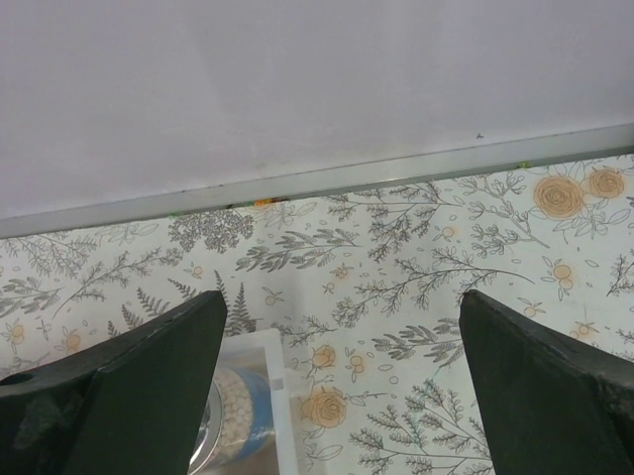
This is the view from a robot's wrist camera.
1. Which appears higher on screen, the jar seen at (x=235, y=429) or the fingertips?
the fingertips
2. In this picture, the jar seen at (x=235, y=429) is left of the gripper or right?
left
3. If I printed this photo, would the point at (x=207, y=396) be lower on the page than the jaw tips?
yes
